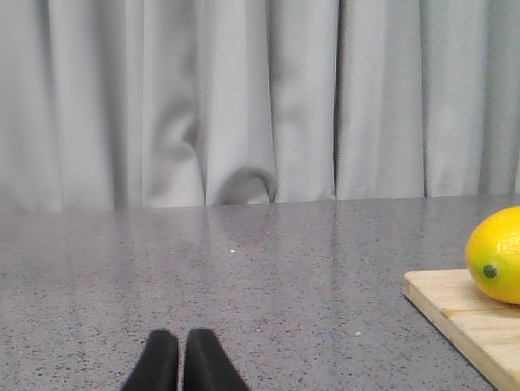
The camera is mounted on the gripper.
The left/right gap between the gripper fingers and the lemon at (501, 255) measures 0.198 meters to the right.
